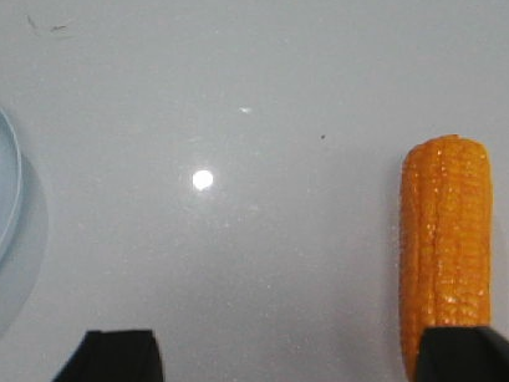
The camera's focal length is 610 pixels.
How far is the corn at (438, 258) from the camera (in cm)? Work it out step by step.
True size: about 4.1 cm
Edges: (400, 258), (492, 259)
Size in the image = sqrt((492 - 400)^2 + (259 - 258)^2) = 92 px
Distance = focal length * true size / size in the image = 610 * 4.1 / 92 = 27.2 cm
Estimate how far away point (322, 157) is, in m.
0.355
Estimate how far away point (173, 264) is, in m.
0.332
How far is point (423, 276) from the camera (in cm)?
27.8
